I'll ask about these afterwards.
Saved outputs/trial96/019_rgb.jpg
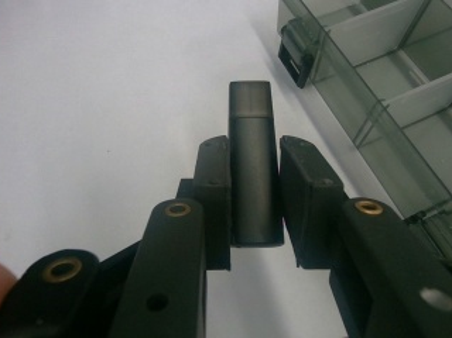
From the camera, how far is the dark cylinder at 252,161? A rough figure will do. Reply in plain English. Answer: Looking through the camera, the dark cylinder at 252,161 is about 4 inches away.
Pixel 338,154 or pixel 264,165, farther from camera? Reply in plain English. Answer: Between pixel 338,154 and pixel 264,165, the one lying at greater depth is pixel 338,154.
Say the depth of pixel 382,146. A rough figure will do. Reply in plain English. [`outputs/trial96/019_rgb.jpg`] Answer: Along the camera's viewing axis, pixel 382,146 is 5 inches out.
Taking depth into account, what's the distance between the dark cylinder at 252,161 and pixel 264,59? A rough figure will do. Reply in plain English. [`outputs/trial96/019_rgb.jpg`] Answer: The dark cylinder at 252,161 and pixel 264,59 are 4 inches apart.
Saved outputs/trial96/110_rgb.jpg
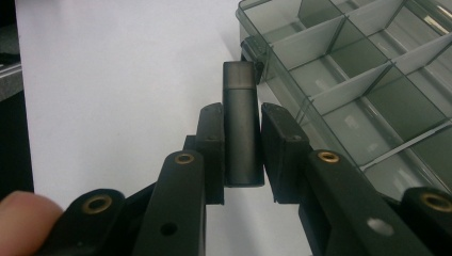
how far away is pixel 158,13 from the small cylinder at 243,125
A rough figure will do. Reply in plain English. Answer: The straight-line distance between the small cylinder at 243,125 and pixel 158,13 is 8 inches.
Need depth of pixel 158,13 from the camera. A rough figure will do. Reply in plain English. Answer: From the viewpoint of this photo, pixel 158,13 is 9 inches away.
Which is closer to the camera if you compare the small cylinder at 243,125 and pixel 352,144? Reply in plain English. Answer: Comparing the small cylinder at 243,125 and pixel 352,144, the smaller distance from the camera belongs to the small cylinder at 243,125.
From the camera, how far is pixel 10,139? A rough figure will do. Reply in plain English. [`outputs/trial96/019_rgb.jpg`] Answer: The camera depth at pixel 10,139 is 7 inches.
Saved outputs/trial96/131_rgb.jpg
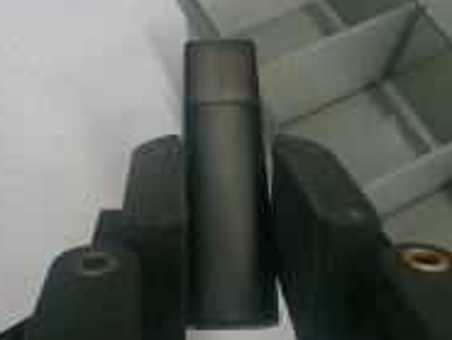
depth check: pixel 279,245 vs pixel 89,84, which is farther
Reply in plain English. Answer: Between pixel 89,84 and pixel 279,245, the one that lies farther from the camera is pixel 89,84.
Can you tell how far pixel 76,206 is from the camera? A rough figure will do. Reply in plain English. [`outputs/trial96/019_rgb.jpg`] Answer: The camera's distance to pixel 76,206 comes out to 7 inches.
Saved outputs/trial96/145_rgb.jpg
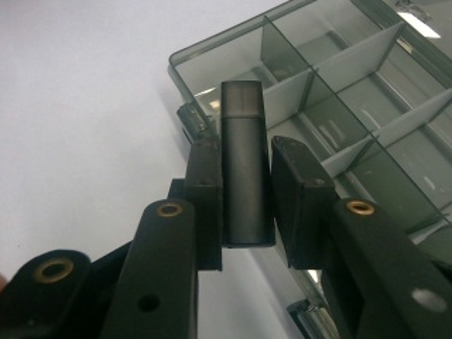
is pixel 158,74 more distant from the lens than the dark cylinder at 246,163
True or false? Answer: True.
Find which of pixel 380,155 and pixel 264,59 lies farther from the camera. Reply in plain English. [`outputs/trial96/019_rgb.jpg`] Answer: Given pixel 380,155 and pixel 264,59, the farther one from the lens is pixel 264,59.
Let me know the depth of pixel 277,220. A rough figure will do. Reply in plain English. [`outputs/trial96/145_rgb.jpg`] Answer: The camera's distance to pixel 277,220 comes out to 4 inches.
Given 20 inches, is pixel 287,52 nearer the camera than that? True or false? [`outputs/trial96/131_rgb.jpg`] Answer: True.
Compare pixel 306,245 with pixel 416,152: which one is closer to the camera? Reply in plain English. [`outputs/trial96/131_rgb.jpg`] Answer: Between pixel 306,245 and pixel 416,152, the one that comes first in depth is pixel 306,245.
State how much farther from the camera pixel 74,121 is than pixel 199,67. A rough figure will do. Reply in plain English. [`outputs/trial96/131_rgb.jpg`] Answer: The depth of pixel 74,121 exceeds that of pixel 199,67 by 3 inches.
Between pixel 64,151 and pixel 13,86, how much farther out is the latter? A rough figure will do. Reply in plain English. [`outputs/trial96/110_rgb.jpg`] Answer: Seen from the camera, pixel 13,86 lies further off than pixel 64,151 by about 32 inches.
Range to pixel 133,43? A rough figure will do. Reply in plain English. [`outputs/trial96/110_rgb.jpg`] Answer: Looking through the camera, pixel 133,43 is about 9 inches away.
